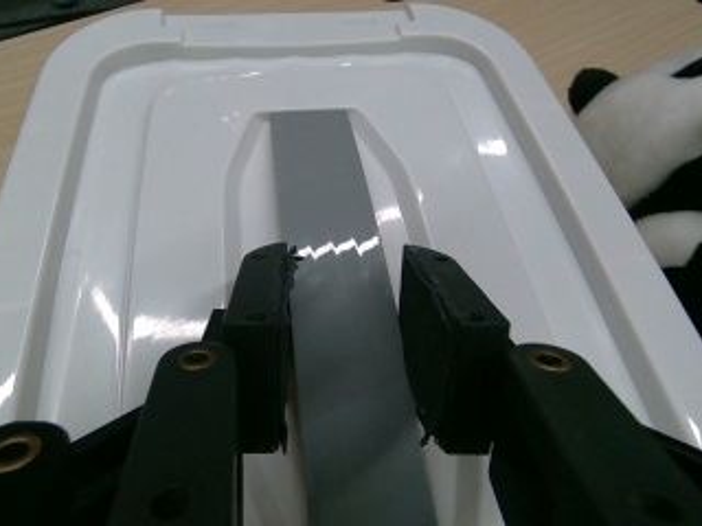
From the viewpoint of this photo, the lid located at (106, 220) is 16.2 cm away.
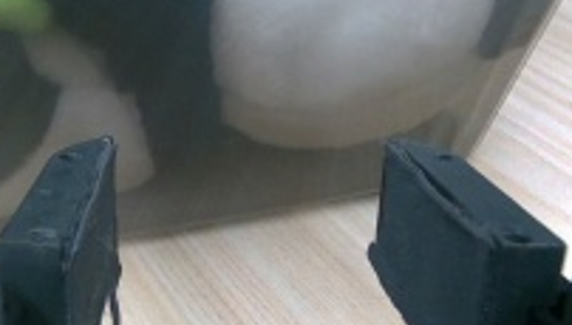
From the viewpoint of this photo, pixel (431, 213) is 8.7 cm away.
